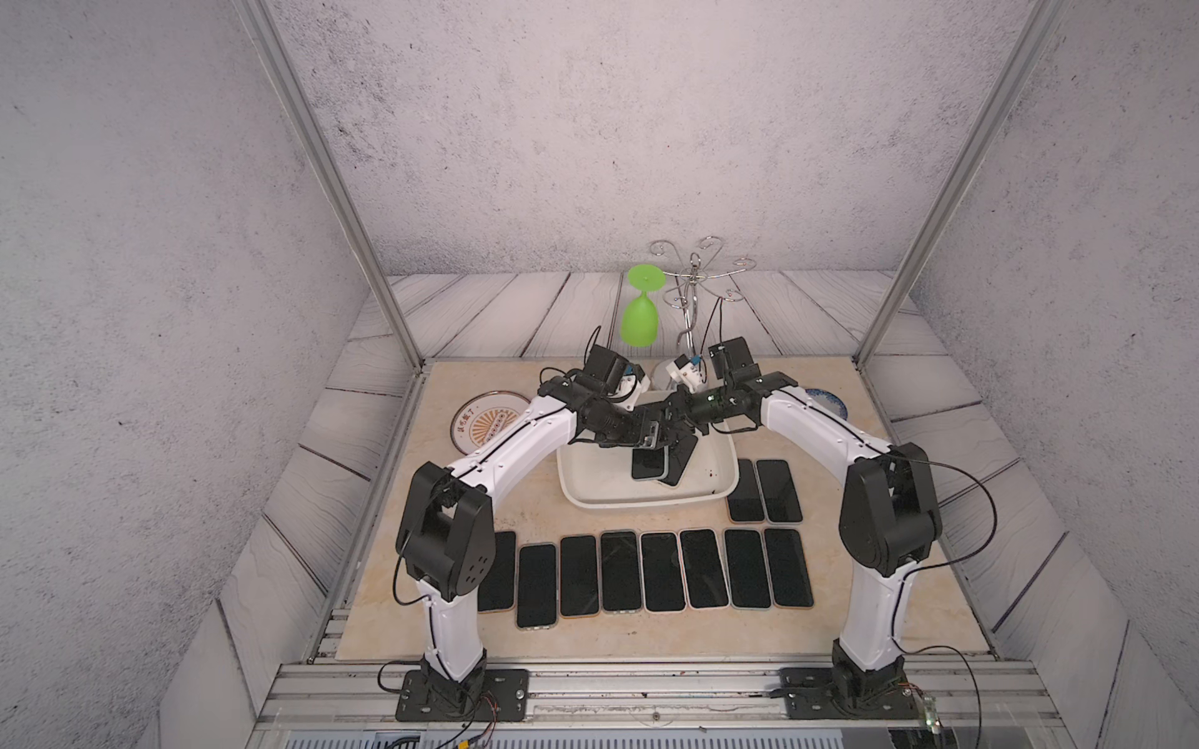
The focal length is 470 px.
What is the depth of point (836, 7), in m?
0.725
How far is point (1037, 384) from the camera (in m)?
0.759
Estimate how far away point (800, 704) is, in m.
0.735
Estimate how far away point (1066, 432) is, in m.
0.711
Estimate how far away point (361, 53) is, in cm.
76.1
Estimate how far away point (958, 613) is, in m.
0.829
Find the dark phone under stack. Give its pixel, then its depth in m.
(745, 504), 0.966 m
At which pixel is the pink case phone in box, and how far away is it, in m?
(775, 475), 1.006 m
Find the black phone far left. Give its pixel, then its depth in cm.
(537, 570), 87.8 cm
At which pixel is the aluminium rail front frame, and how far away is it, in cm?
(970, 704), 74.8 cm
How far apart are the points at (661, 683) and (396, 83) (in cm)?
108.7
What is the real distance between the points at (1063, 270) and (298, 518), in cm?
129.2
